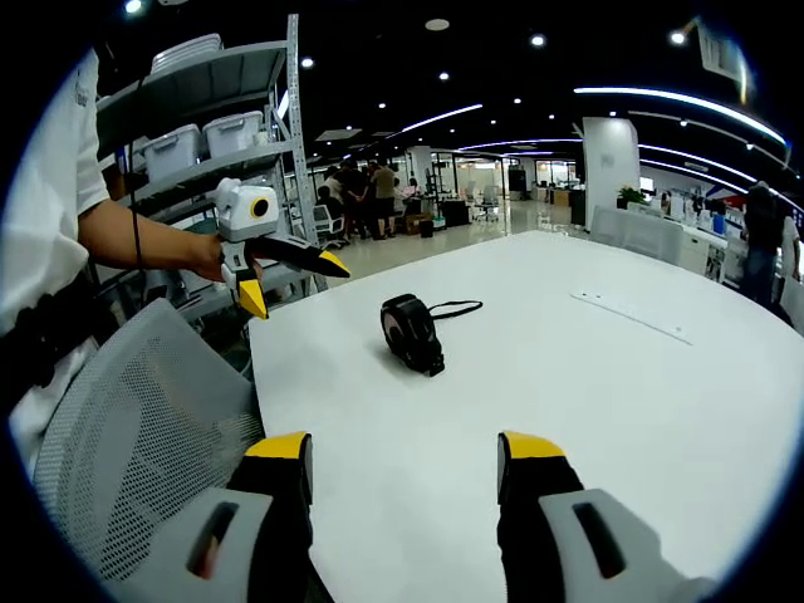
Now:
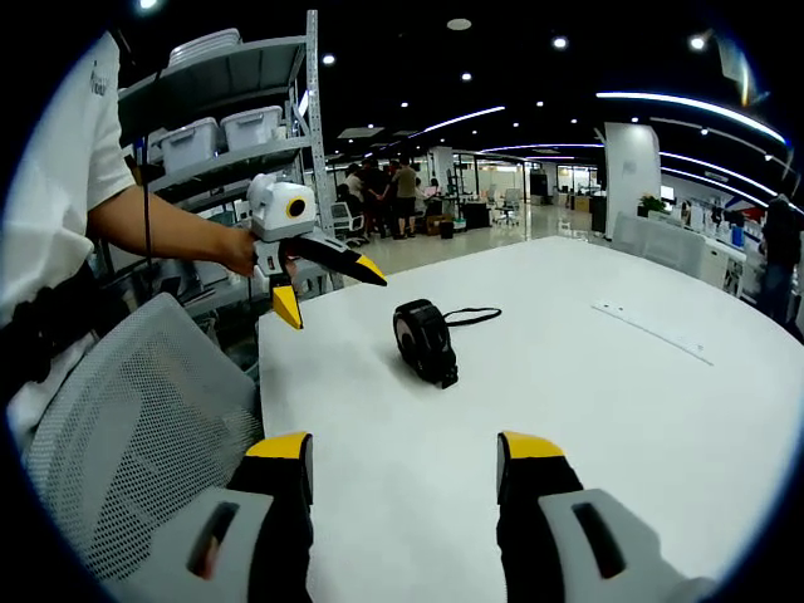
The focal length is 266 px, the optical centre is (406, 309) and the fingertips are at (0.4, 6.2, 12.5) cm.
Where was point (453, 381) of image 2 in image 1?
[440, 369]
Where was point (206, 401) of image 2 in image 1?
[205, 404]
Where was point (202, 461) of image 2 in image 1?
[203, 463]
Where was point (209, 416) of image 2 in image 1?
[208, 419]
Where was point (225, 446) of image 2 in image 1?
[225, 449]
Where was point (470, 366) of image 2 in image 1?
[456, 357]
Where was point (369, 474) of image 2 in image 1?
[365, 473]
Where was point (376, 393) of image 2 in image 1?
[367, 389]
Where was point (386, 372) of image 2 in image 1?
[376, 366]
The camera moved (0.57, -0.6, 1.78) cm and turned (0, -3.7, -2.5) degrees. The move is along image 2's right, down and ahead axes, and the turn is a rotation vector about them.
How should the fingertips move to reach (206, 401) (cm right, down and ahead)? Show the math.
Same point in image 1: (205, 404)
Lens distortion: significant, but it mostly cancels in the depth
Corrected for the turn = (205, 404) rotated by (0, 3.7, 2.5) degrees = (227, 392)
Parallax in x = 227 - 206 = 21 px
Pixels from centre = 227 - 406 = -179 px
Depth = (focal length * move right - pixels from centre * move ahead) / parallax = (266 * 0.57 - (-179) * 1.78) / 21 = (151.62 - (-318.62)) / 21 = 470.24 / 21 = 22.4 cm
Right of the camera: about -22.5 cm
Down from the camera: about 10.3 cm
Offset = (right, down, depth) - fingertips = (-22.5, 10.3, 22.4) - (0.4, 6.2, 12.5) = (-22.9, 4.1, 9.9) cm
Would the fingertips close on that exact spot? no
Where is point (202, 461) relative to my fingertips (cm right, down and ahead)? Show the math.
Same point in image 1: (203, 463)
Lens distortion: too large to triangulate
Estimated depth: about 16.5 cm
Right of the camera: about -19.3 cm
Down from the camera: about 14.4 cm
Offset = (right, down, depth) - fingertips = (-19.3, 14.4, 16.5) - (0.4, 6.2, 12.5) = (-19.7, 8.2, 4.0) cm
Would the fingertips close on that exact spot? no
